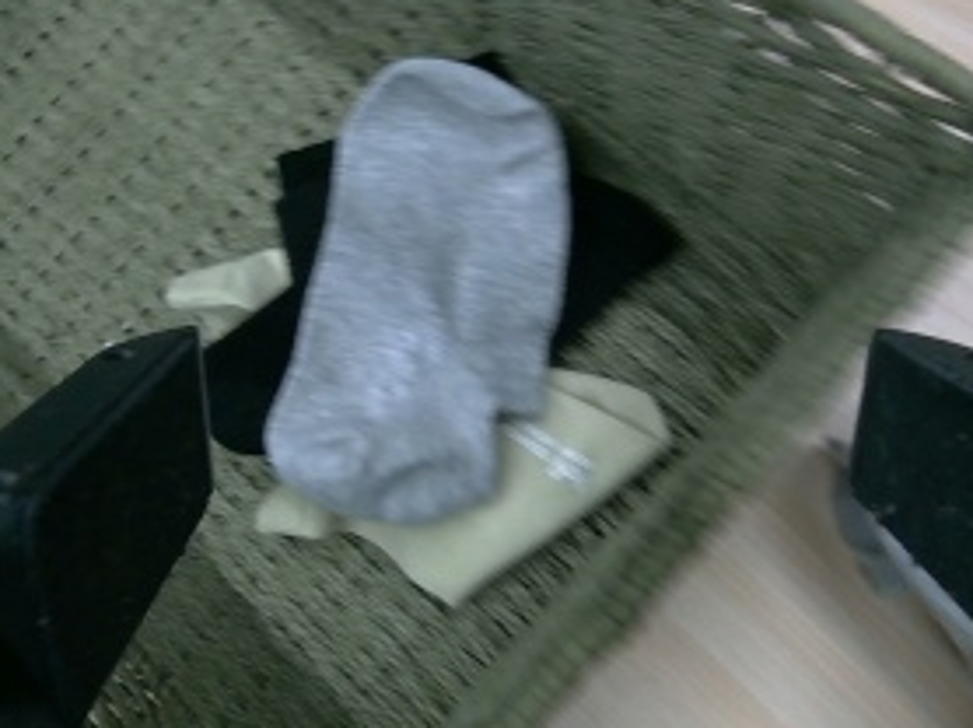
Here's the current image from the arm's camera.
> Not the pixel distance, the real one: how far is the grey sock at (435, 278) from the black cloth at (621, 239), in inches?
They're about 2.6 in apart.
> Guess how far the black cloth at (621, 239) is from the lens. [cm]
24.9 cm, roughly.
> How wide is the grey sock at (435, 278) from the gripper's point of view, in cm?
About 7.6 cm across.
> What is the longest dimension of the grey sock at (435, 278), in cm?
About 13.7 cm.
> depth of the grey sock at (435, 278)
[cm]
Depth: 22.7 cm.
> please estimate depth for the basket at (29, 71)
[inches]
12.7 in.
